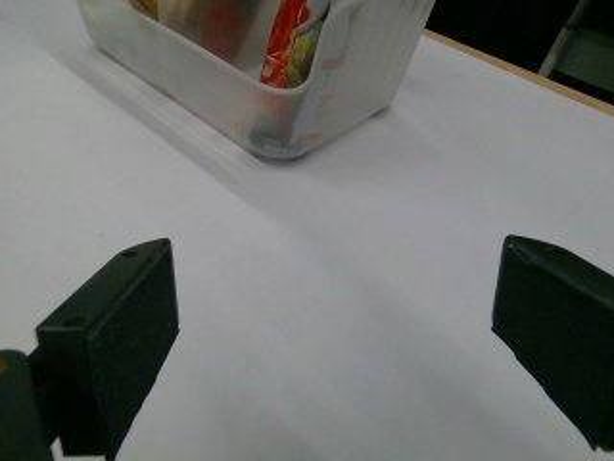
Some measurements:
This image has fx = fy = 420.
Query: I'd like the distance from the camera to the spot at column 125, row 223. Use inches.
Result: 7.9 inches
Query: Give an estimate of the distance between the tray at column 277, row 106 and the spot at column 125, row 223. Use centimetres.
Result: 9.5 centimetres
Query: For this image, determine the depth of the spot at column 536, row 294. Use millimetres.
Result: 85 millimetres
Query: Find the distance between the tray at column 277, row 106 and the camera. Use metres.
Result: 0.210 metres
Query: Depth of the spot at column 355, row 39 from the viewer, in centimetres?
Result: 20.9 centimetres
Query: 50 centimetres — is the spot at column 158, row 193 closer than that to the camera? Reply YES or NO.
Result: YES
